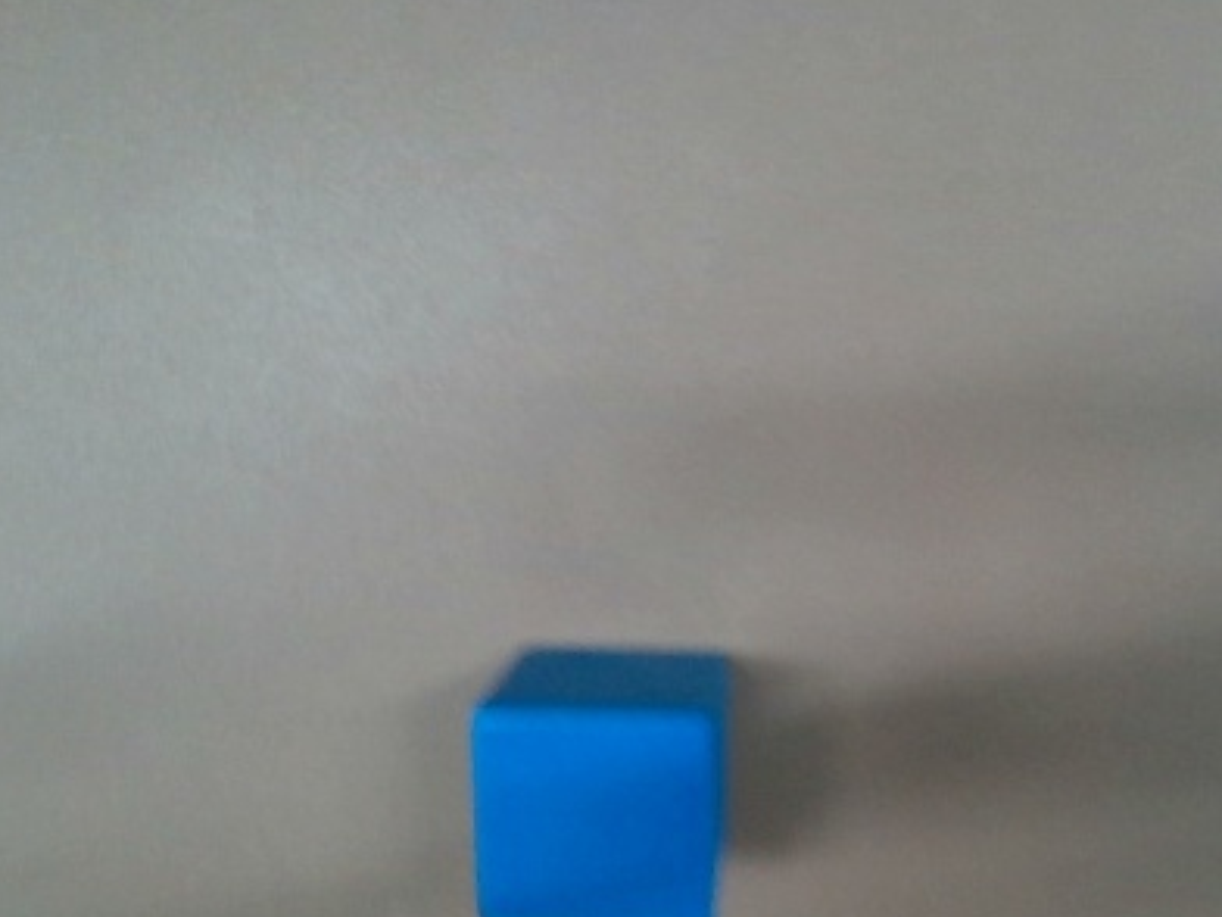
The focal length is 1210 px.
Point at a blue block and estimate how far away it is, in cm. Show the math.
Position in the image: (603, 747)
Edges: (476, 789), (725, 796)
Size in the image = √((725 − 476)² + (796 − 789)²) = 249 px
Actual size ≈ 5.1 cm
Depth = focal length × actual size ÷ size in the image = 1210 × 5.1 ÷ 249 = 24.8 cm
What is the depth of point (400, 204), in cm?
27.2
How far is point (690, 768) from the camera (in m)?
0.245
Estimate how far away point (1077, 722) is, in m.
0.289
